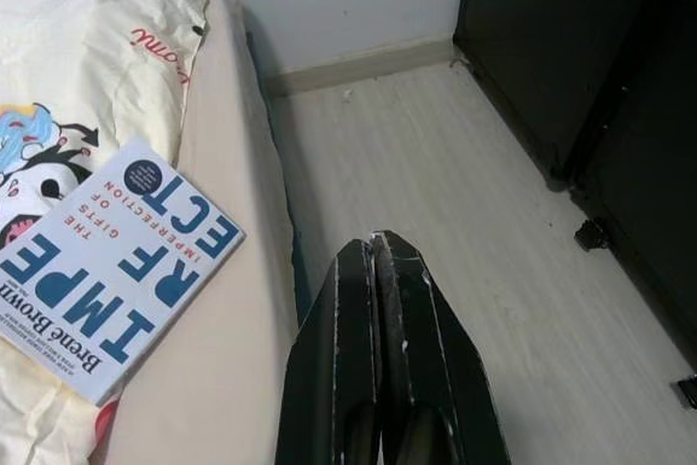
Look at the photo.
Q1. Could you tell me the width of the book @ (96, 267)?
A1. 0.202 meters

